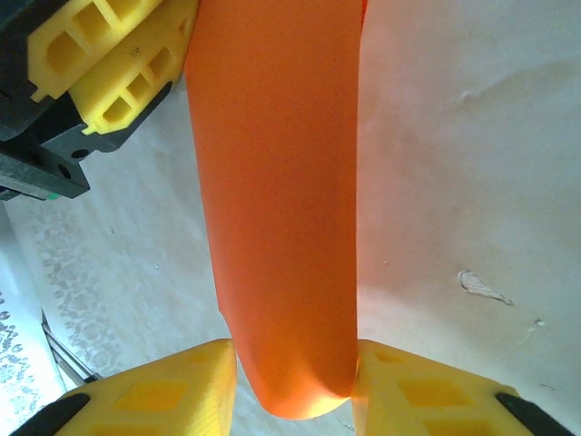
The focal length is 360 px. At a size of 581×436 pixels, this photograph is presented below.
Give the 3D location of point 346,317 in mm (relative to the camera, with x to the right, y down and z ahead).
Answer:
(16, 28, 105)

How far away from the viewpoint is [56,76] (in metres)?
0.097

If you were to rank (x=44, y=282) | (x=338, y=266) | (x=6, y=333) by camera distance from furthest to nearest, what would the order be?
1. (x=6, y=333)
2. (x=44, y=282)
3. (x=338, y=266)

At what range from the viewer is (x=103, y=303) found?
12.43 inches

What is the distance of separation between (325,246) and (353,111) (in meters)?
0.038

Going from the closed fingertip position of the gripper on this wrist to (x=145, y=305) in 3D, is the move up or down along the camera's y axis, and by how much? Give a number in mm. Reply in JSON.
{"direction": "down", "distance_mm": 23}

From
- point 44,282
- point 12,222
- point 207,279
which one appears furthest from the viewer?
point 12,222

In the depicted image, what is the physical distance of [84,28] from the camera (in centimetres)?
9.4

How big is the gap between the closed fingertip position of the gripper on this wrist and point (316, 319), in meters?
0.016

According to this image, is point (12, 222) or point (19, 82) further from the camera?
point (12, 222)

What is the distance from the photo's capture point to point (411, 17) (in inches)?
3.20

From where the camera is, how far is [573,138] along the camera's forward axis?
0.069m

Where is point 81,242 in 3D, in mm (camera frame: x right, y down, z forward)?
(-182, 17, 307)

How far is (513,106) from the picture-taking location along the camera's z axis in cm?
7.4

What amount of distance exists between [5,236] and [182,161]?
1.761 ft

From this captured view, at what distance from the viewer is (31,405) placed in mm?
586

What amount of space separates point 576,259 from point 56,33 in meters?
0.132

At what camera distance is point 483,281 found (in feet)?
0.290

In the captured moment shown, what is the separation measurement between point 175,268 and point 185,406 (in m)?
0.146

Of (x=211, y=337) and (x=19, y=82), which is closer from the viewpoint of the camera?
(x=19, y=82)

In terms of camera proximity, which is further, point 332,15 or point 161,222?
point 161,222

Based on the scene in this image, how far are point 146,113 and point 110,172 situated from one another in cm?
9.8

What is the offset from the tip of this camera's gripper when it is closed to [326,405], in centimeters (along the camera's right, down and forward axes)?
(1.0, 1.8, 0.9)

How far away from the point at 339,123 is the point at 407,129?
1.8cm

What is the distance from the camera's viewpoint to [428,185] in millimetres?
91

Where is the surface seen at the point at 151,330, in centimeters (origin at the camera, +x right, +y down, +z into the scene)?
(-10.0, 7.8, 25.5)

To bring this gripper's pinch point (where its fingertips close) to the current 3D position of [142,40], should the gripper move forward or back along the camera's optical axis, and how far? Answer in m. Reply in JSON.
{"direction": "forward", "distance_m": 0.019}
